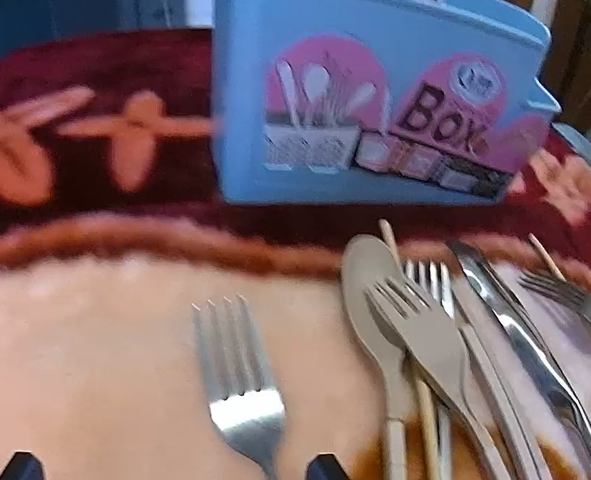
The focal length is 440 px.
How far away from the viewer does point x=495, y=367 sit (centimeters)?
Estimated at 16.7 cm.
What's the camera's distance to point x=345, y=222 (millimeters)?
It's 216 mm away.
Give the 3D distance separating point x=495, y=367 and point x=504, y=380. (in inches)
approx 0.3 in
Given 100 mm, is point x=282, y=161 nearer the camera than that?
nope
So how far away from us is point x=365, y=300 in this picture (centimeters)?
About 16.9 cm from the camera.
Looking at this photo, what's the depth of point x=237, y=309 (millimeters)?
The camera is 164 mm from point x=237, y=309.
